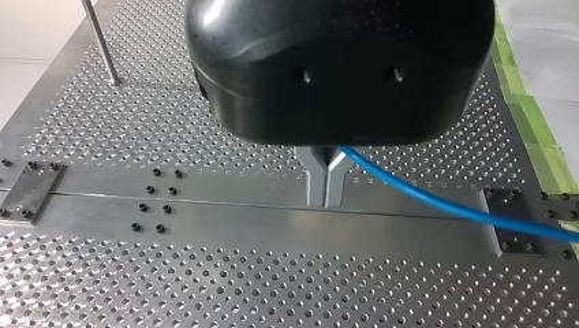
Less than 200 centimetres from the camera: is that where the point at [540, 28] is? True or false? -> True.
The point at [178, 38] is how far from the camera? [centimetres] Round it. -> 79 centimetres.
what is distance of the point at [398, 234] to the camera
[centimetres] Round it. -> 52 centimetres.
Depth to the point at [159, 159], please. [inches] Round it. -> 23 inches.
